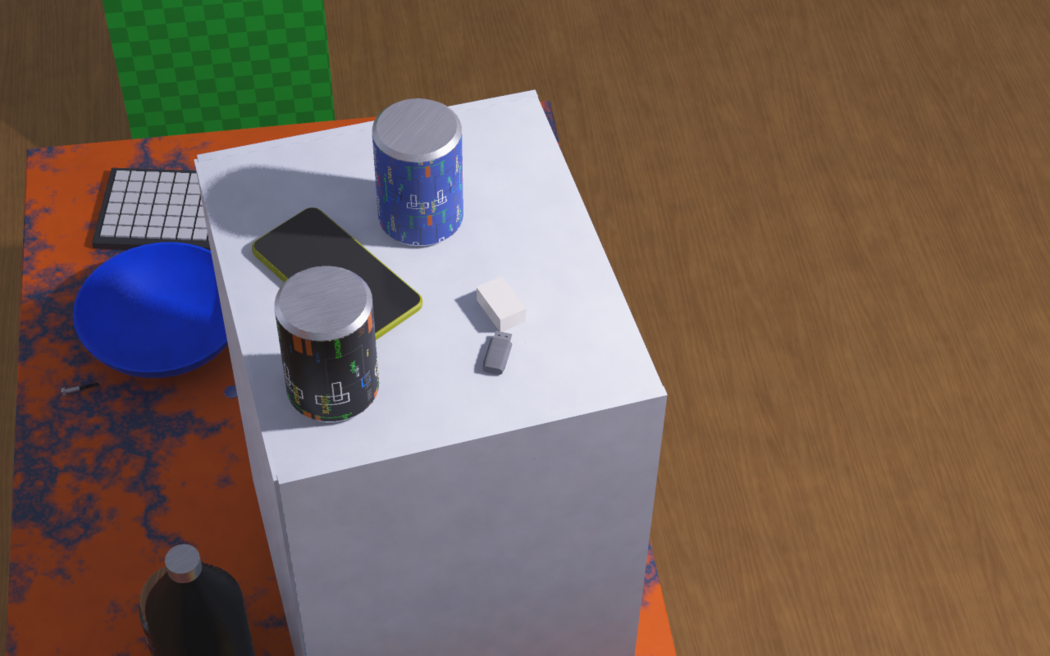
Compute the norm of the vector from the surface at (119,266) to the can @ (327,343).
A: 0.87m B: 1.52m C: 0.50m D: 2.66m
A
From this vantage point, how far off is the bolt @ (78,388)?
A: 1.26m B: 2.04m
B
Please estimate how far the plug @ (497,353) lies from the bowl @ (152,311).
A: 0.46m B: 0.81m
B
So how far is the surface at (1015,526) from the bolt @ (78,388)?
A: 1.56m B: 3.21m
A
Please give distance of the surface at (536,444) from the surface at (301,229).
A: 0.53m B: 0.29m C: 0.15m
B
please estimate depth for the can @ (327,343)
A: 0.30m B: 1.32m C: 0.49m D: 0.80m
B
